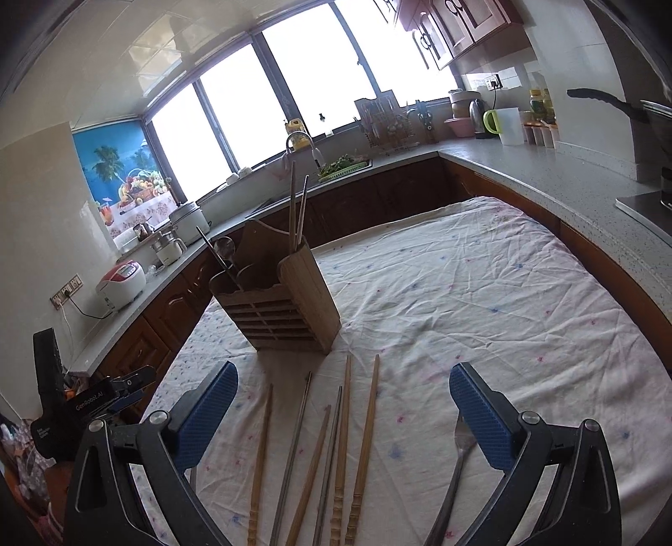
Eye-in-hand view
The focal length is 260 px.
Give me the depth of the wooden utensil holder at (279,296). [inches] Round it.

Its depth is about 11 inches.

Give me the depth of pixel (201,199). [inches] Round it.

Its depth is about 79 inches.

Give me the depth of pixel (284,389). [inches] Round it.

Its depth is about 12 inches.

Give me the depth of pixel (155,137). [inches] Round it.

Its depth is about 66 inches.

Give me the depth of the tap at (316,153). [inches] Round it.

Its depth is about 60 inches.

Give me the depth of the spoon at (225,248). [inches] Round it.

Its depth is about 14 inches.

